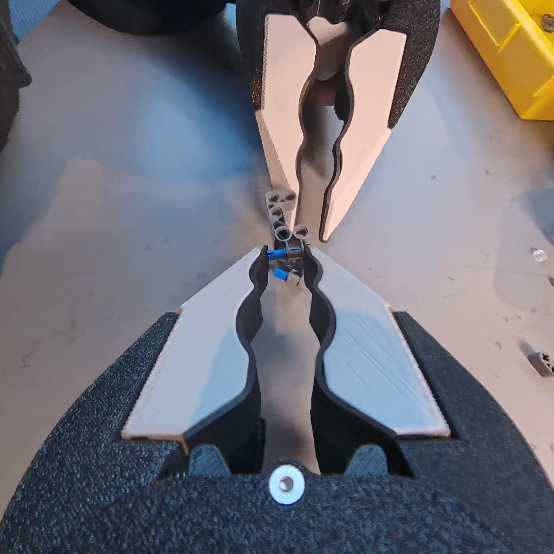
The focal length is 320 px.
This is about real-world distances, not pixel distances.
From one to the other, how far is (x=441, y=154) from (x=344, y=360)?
9.39 inches

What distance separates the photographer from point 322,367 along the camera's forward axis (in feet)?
0.252

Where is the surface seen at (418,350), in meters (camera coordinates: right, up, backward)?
(0.037, -0.019, -0.080)

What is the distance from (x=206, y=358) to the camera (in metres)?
0.080

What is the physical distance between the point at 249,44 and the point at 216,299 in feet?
0.412

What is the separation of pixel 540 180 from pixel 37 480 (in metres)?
0.344

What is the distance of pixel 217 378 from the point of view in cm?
7.5

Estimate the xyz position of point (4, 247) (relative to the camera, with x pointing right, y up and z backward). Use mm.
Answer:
(-141, 15, -171)

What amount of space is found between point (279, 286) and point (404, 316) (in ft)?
0.315

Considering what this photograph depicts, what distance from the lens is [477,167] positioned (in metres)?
0.248

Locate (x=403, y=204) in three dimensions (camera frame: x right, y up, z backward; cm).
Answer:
(9.1, 5.1, -22.1)

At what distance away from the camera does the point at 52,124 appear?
0.210m

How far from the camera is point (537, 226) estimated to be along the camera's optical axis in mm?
229

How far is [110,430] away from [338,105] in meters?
0.185

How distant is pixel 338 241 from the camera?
20.0 cm

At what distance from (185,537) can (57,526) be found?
2.2cm

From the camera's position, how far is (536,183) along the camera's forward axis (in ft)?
0.817

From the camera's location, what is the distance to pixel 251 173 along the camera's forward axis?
0.214 metres
